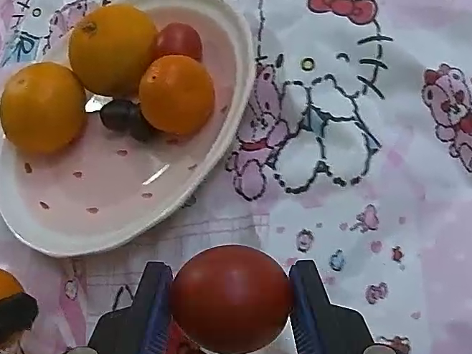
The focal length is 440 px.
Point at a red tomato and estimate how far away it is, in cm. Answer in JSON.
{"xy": [230, 299], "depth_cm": 10.6}
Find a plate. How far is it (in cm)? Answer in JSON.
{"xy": [87, 198], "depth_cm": 26.9}
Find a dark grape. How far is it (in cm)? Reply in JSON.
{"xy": [118, 115], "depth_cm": 26.9}
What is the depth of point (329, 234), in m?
0.189
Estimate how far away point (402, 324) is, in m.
0.158
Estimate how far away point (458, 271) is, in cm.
16.3
